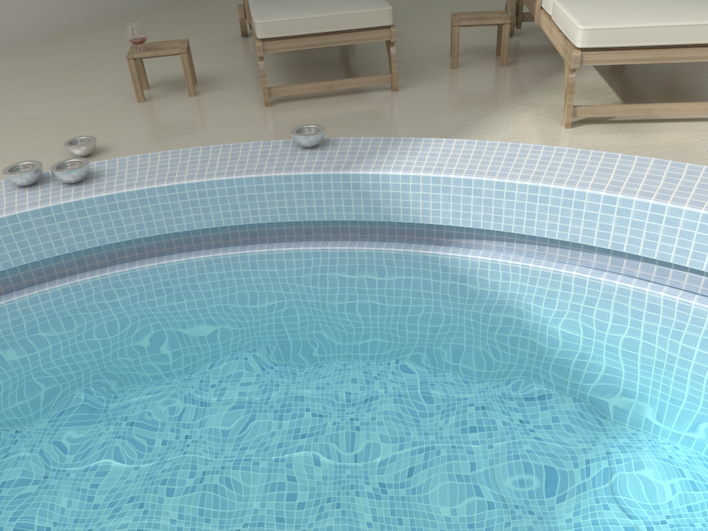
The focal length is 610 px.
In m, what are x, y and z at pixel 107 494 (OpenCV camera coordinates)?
(-0.62, 0.57, 1.54)

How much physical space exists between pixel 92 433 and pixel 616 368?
1514mm

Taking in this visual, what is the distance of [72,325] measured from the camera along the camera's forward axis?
2.15 meters

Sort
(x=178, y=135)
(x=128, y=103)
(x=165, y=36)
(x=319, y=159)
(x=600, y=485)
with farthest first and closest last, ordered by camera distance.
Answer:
(x=165, y=36)
(x=128, y=103)
(x=178, y=135)
(x=319, y=159)
(x=600, y=485)

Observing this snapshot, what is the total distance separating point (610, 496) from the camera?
144cm

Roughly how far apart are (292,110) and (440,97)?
0.77 meters

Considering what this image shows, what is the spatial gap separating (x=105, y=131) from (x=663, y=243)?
8.40ft

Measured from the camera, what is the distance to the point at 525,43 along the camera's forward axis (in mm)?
3979

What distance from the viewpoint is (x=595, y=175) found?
2.12 m

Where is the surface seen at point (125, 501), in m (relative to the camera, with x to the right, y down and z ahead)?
(-0.57, 0.58, 1.52)

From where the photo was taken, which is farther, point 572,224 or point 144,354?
point 572,224

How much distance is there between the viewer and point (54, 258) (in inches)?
94.3

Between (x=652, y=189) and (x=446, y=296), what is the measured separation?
0.76 metres

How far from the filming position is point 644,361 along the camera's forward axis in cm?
182

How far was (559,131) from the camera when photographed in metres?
2.69

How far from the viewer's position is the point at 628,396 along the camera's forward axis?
1.71 m

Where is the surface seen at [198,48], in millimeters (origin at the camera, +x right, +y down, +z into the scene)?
(-1123, -1568, 4435)

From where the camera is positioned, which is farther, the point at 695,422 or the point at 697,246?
the point at 697,246

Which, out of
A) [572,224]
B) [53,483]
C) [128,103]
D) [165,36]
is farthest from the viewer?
[165,36]

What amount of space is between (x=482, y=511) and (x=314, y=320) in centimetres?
87

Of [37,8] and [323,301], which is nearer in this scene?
[323,301]

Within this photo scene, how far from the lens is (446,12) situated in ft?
16.3

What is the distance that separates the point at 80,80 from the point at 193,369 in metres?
2.78
